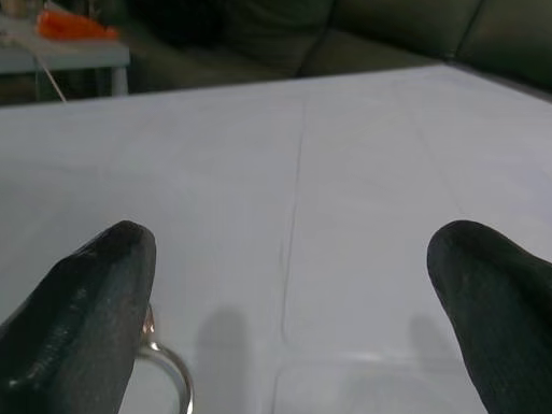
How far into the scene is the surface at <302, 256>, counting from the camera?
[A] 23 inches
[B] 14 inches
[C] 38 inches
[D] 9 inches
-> [D]
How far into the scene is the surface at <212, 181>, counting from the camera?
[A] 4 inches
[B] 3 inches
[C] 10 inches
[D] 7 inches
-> [C]
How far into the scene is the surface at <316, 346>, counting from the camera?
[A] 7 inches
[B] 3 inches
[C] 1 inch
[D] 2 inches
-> [A]
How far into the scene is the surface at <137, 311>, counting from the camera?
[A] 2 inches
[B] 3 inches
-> [B]
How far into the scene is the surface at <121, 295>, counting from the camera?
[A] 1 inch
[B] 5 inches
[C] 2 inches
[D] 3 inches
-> [D]
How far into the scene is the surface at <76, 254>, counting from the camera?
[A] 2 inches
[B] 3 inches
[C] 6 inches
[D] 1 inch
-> [B]
